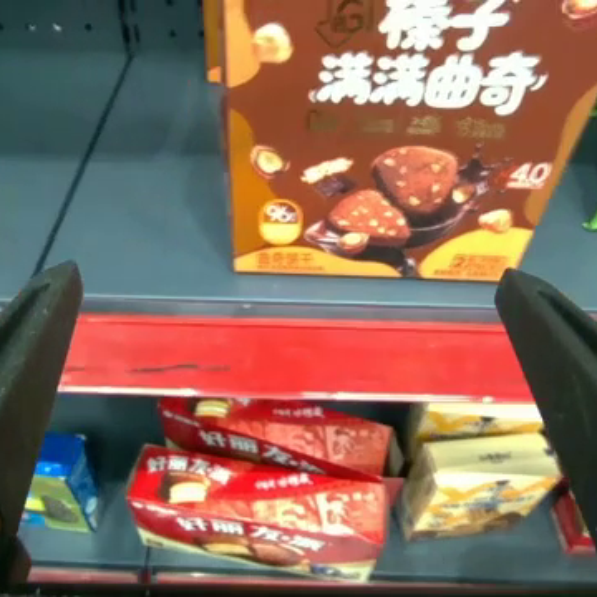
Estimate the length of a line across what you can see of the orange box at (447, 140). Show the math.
Real size ≈ 14.5 cm
Edges: (228, 140), (579, 140)
Apparent size = 579 − 228 = 351 px
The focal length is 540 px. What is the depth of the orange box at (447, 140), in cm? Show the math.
Depth = focal length × real size ÷ apparent size = 540 × 14.5 ÷ 351 = 22.3 cm
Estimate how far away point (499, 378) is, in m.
0.28
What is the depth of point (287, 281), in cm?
27.8
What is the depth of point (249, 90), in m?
0.21
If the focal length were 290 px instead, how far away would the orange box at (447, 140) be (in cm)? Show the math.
Depth = focal length × real size ÷ apparent size = 290 × 14.5 ÷ 351 = 12.0 cm
